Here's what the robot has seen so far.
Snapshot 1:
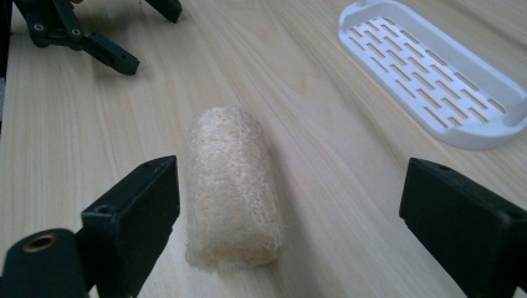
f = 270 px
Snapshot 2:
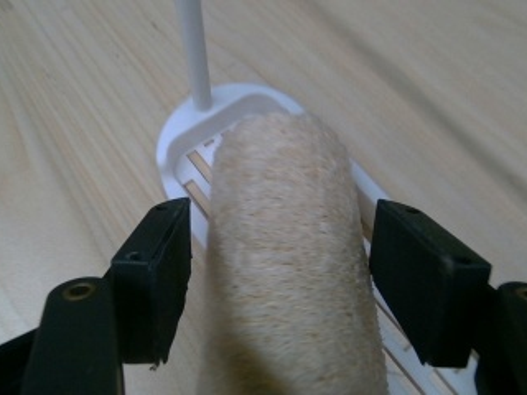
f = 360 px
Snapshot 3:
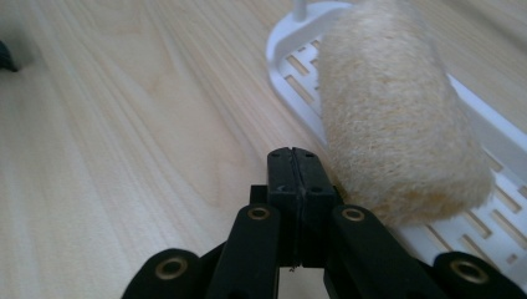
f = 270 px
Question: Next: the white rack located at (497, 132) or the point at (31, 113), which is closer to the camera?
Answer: the white rack located at (497, 132)

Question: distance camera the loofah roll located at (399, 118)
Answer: 9.1 centimeters

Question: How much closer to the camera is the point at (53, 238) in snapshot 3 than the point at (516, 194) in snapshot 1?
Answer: 2.9 centimeters

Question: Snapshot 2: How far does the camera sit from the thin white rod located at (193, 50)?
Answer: 11.9 centimeters

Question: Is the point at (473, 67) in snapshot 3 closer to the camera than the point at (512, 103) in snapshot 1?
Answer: yes

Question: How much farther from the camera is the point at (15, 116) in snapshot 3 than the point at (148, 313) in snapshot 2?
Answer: 9.9 centimeters

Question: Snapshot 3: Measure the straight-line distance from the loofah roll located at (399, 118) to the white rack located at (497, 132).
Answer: 6.2 centimeters

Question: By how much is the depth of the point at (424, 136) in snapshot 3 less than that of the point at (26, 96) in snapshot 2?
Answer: 7.6 centimeters

